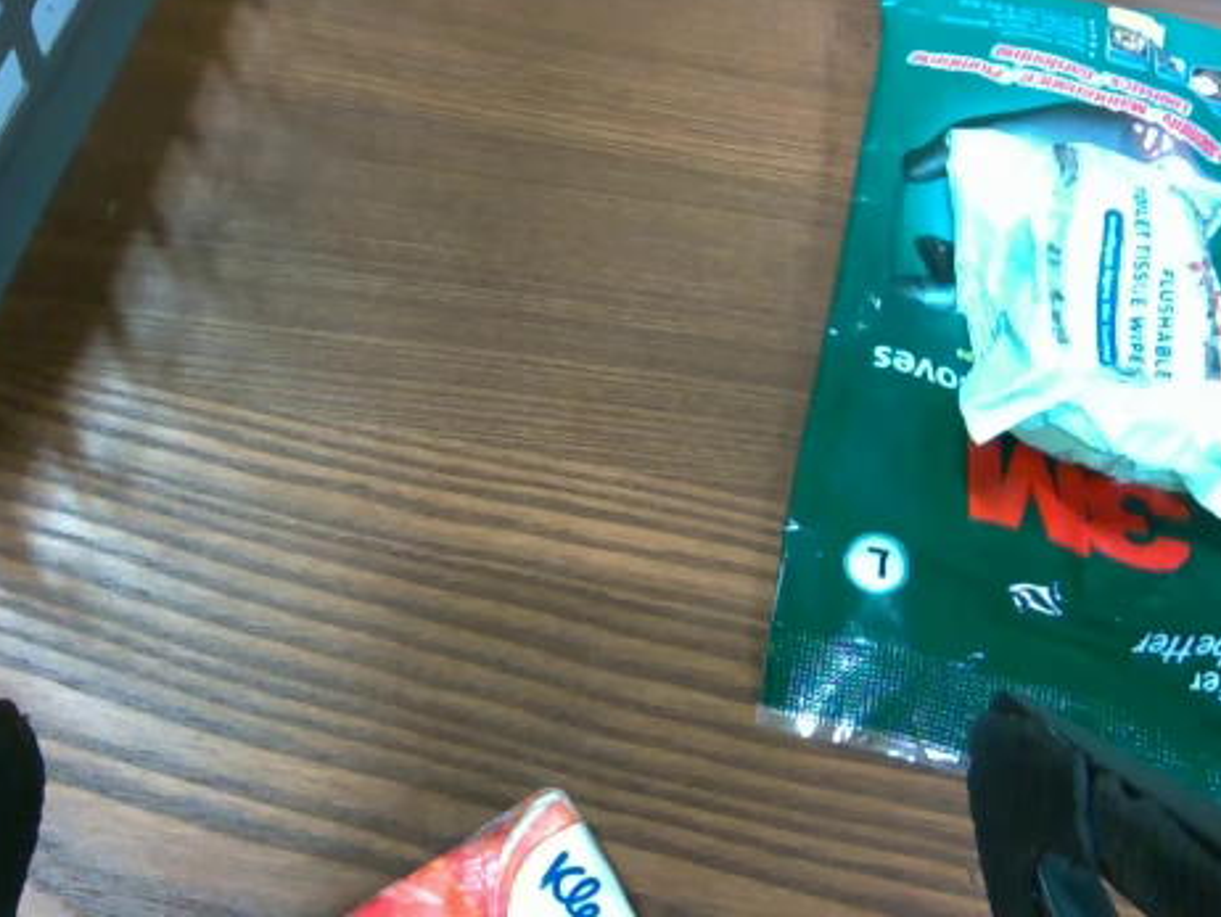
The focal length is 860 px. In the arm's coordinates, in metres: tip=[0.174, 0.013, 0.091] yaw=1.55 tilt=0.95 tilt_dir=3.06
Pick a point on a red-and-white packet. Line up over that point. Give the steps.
Red-and-white packet: pixel (527, 873)
Where the gripper would land: (477, 821)
Gap right in the picture ~ 0.009 m
Gap up in the picture ~ -0.011 m
Picture right, in the arm's axes = (cos(yaw), sin(yaw)) = (cos(1.55), sin(1.55)) = (0.021, 1.000)
Picture up, in the arm's axes = (-sin(yaw), cos(yaw)) = (-1.000, 0.021)
Move = gap right * picture right + gap up * picture up = 0.009 * (0.021, 1.000) + (-0.011) * (-1.000, 0.021) = (0.011, 0.009) m
New position = tip + move = (0.174, 0.013) + (0.011, 0.009) = (0.185, 0.022) m
Length of the move = sqrt(0.011**2 + 0.009**2) = 0.014 m
Lined up to begin with (within 0.02 m)? 0.014 < 0.02, so yes
